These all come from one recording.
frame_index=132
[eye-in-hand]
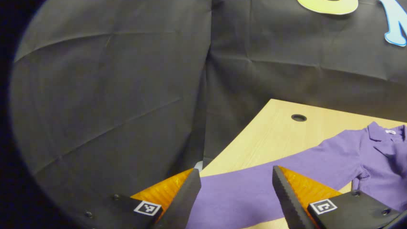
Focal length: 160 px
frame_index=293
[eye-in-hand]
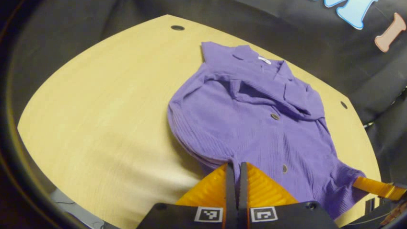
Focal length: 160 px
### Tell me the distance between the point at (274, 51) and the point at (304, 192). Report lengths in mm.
693

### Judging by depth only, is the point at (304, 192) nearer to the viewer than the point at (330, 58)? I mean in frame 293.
Yes

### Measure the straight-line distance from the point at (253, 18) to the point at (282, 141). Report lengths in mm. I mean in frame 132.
395

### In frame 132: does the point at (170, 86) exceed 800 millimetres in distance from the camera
No

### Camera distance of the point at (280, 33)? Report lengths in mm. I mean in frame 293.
547

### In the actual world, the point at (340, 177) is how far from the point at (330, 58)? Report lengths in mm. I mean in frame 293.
668

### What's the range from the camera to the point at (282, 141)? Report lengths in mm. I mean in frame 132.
263

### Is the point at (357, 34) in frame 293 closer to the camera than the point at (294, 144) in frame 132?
No

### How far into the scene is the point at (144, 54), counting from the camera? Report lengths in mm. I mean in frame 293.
389

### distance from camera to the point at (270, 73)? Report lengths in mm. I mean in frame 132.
418

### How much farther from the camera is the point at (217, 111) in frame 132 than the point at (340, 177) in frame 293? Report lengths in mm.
392

